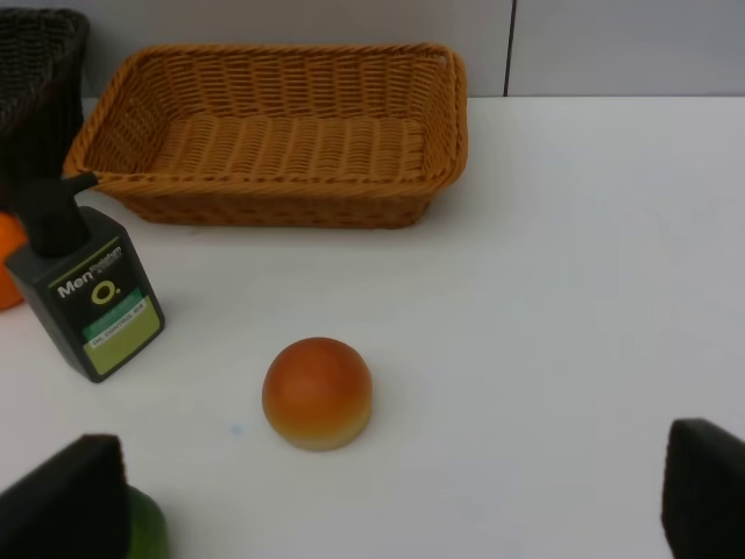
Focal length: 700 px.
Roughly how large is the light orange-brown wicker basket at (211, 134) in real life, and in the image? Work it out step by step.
Physical size ≈ 30.5 cm
Opposite edges: (78, 136), (466, 136)
Size in the image = 466 − 78 = 388 px
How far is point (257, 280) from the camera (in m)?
0.53
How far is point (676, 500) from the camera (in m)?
0.11
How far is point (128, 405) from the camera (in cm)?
45.6
